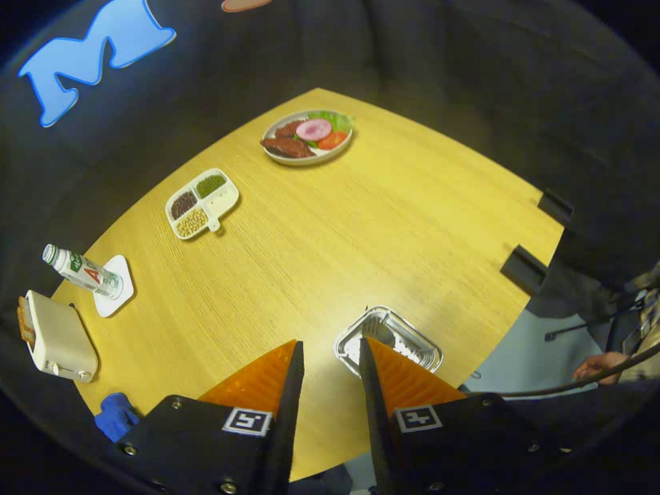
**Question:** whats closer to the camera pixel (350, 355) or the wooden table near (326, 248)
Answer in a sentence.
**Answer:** Pixel (350, 355) is closest.

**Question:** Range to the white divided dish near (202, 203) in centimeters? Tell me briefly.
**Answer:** Somewhere near 46.8 centimetres.

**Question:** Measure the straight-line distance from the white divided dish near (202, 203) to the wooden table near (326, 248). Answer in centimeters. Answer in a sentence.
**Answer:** It's about 27.9 centimetres.

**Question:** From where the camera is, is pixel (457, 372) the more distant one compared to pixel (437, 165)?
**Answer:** no

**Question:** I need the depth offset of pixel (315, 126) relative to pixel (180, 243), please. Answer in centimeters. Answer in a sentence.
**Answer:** Pixel (315, 126) sits 9.1 centimetres further back.

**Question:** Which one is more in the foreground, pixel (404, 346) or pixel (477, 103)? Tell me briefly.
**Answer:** Pixel (404, 346), by the look of it.

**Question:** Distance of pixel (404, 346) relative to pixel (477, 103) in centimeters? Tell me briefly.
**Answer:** 57.3 centimetres

